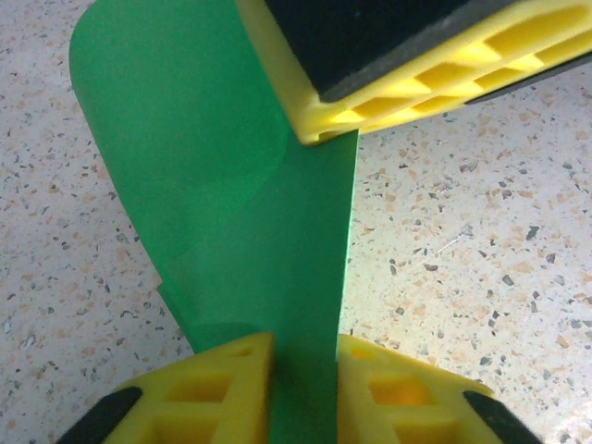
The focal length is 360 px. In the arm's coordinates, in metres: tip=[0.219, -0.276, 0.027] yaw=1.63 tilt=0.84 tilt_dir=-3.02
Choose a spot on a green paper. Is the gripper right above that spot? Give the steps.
Green paper: pixel (237, 208)
Going straight down, the gripper lands at: (300, 353)
Gap right in the picture: about -0.023 m
Gap up in the picture: about 0.046 m
Picture right, in the arm's axes = (cos(yaw), sin(yaw)) = (cos(1.63), sin(1.63)) = (-0.059, 0.998)
Picture up, in the arm's axes = (-sin(yaw), cos(yaw)) = (-0.998, -0.059)
Move = gap right * picture right + gap up * picture up = -0.023 * (-0.059, 0.998) + 0.046 * (-0.998, -0.059) = (-0.045, -0.026) m
New position = tip + move = (0.219, -0.276) + (-0.045, -0.026) = (0.174, -0.302) m
Length of the move = sqrt((-0.045)^2 + (-0.026)^2) = 0.052 m
Lined up (within 0.02 m)? 0.052 >= 0.02, so no
